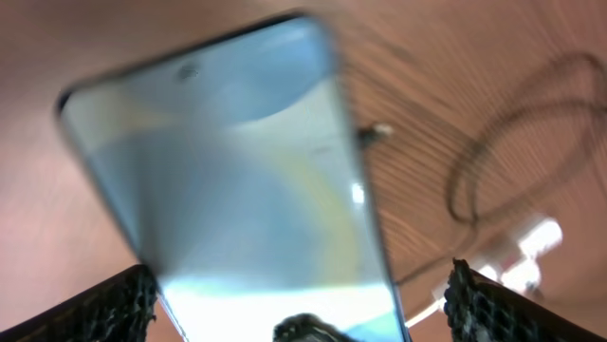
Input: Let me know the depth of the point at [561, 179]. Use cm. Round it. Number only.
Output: 40
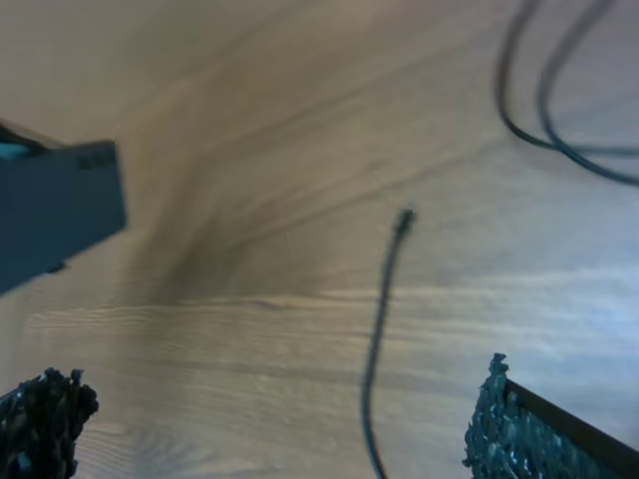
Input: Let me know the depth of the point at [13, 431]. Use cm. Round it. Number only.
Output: 7
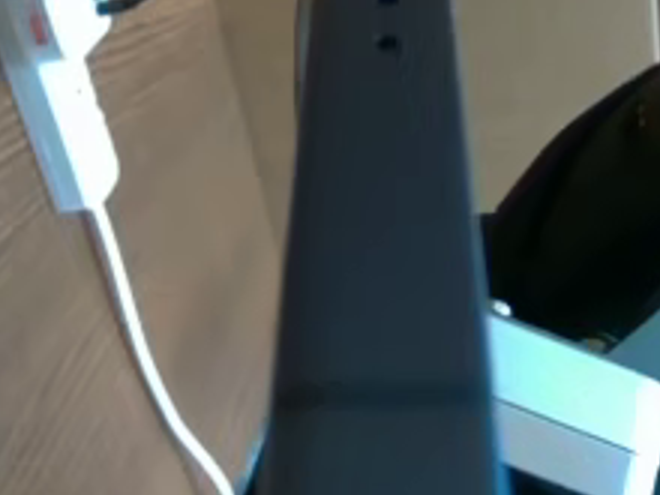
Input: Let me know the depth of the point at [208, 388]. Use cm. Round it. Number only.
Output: 86
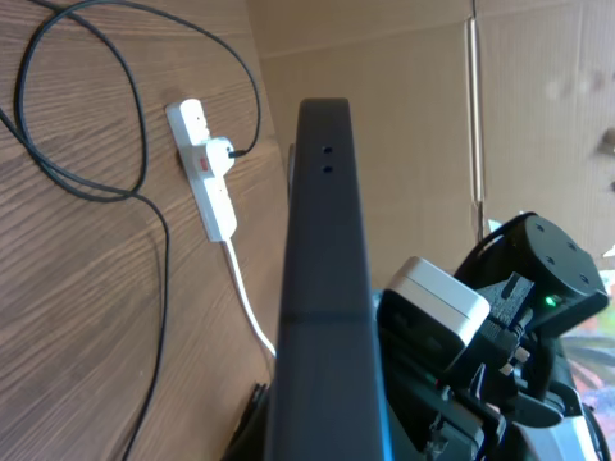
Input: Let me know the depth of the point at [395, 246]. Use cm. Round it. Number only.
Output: 102
